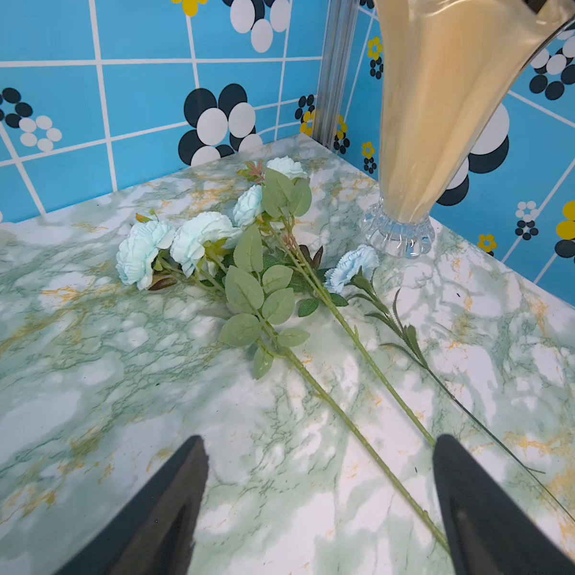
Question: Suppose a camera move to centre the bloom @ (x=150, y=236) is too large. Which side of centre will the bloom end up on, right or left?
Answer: right

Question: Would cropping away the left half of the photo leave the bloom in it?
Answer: no

